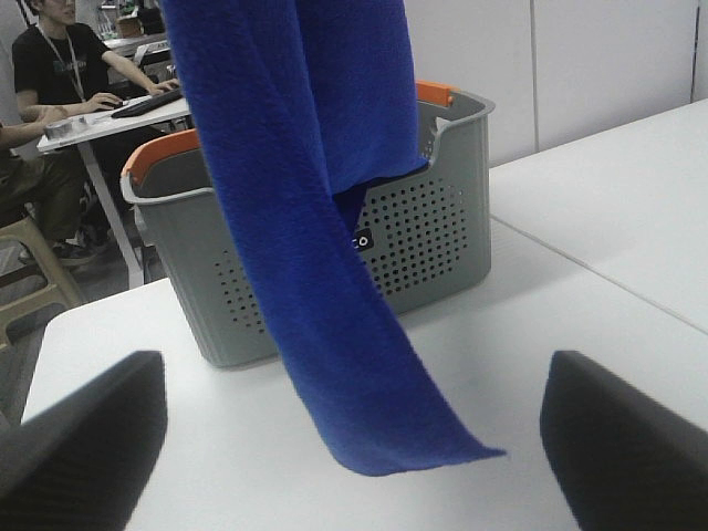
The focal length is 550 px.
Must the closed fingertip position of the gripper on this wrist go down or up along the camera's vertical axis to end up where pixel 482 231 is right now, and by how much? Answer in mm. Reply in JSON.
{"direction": "up", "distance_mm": 46}

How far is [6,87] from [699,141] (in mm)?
2459

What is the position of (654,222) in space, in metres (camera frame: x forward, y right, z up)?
(0.651, 0.350, 0.027)

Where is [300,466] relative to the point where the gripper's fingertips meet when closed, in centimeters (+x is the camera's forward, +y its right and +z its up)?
(30.9, -4.2, -13.8)

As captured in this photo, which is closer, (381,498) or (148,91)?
(381,498)

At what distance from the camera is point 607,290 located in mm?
554

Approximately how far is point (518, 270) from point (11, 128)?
2.13 m

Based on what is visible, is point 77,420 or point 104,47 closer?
point 77,420

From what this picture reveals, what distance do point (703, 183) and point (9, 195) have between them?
2.30 m

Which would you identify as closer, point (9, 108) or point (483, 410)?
point (483, 410)

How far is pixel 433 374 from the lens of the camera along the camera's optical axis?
0.49 metres

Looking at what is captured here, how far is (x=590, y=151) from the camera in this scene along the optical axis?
0.89 meters

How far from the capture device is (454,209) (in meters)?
0.54

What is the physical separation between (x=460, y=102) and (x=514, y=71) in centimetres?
34.0

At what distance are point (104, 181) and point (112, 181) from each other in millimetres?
28

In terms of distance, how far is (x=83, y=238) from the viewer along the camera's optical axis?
8.575ft

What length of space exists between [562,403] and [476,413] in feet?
1.16

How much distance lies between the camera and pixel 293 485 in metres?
0.41

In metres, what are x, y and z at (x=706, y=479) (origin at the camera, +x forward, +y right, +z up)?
(0.072, 0.046, -0.030)

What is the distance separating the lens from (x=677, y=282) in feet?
1.78

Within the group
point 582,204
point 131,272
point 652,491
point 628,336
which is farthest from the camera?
point 131,272

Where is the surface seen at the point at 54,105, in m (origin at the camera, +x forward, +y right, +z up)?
(2.179, -1.167, 0.549)

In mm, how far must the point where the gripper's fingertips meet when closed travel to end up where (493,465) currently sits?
320

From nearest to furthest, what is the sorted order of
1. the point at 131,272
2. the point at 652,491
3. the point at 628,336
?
the point at 652,491
the point at 628,336
the point at 131,272

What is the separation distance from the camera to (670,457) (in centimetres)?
7.8

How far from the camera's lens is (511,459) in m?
0.40

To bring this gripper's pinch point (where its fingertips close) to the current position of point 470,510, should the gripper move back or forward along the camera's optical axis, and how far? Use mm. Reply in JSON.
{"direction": "forward", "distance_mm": 249}
